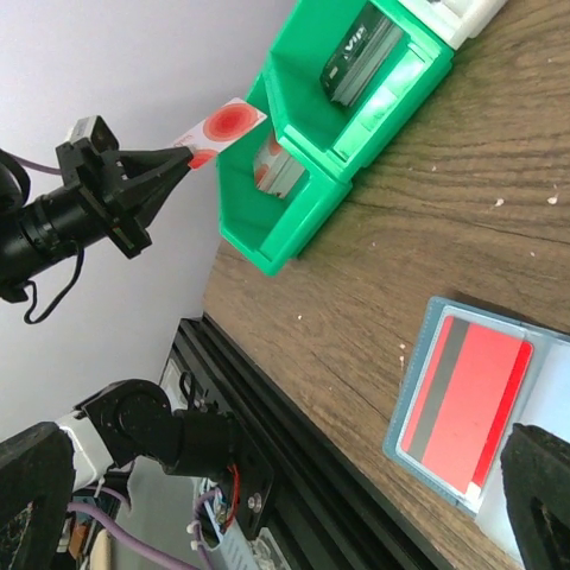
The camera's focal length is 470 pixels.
[request] Figure out whether the red-faced credit card at column 476, row 368 lies left or right of the hand. Use a full sentence.
[reply] Compared with the jaws, the red-faced credit card at column 476, row 368 is off to the right.
[request] Give me the depth of the red-faced credit card at column 476, row 368. Give it in mm. Use a full sentence.
[reply] The depth of the red-faced credit card at column 476, row 368 is 247 millimetres.
